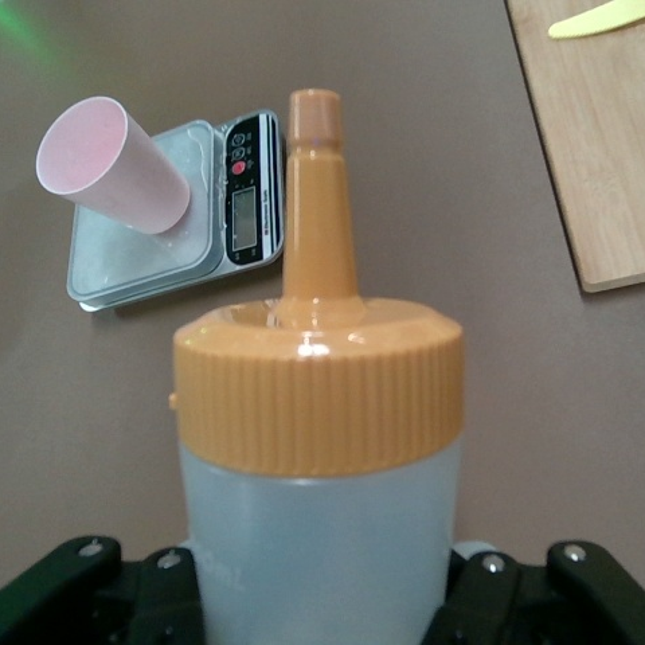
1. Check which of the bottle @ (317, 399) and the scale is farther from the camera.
It would be the scale.
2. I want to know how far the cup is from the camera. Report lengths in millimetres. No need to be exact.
It's 372 millimetres away.
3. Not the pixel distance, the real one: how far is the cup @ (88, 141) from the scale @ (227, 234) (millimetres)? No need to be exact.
Around 116 millimetres.
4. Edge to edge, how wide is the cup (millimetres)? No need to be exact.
Somewhere near 66 millimetres.
